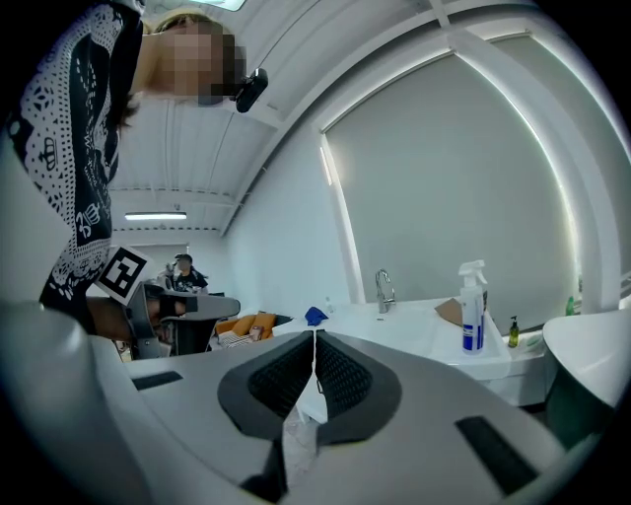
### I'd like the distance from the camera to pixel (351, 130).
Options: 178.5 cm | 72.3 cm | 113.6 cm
113.6 cm

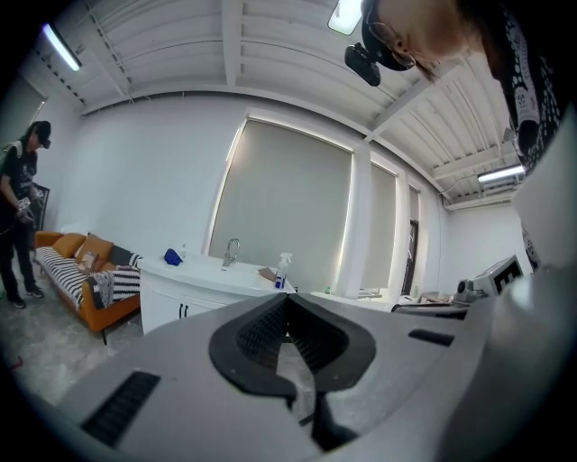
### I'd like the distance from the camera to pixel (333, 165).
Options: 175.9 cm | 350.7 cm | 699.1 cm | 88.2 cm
175.9 cm

